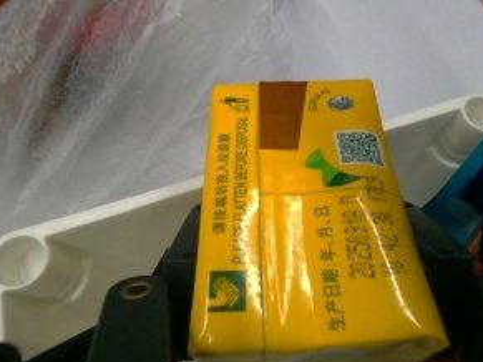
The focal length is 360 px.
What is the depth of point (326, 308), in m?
0.07
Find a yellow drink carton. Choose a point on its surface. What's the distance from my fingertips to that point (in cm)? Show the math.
Where the fingertips would meet: pixel (300, 220), depth ~ 11.2 cm
Yellow drink carton: pixel (317, 322), depth ~ 6.4 cm
Ahead = object depth - fingertip depth = 6.4 - 11.2 = -4.8 cm
Right of the fingertips ~ -0.1 cm
Down from the fingertips ~ 1.6 cm
Distance = sqrt(ahead**2 + right**2 + down**2) = sqrt((-4.8)**2 + (-0.1)**2 + 1.6**2) = 5.1 cm
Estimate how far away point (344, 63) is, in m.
0.26
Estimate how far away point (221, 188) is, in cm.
8.1
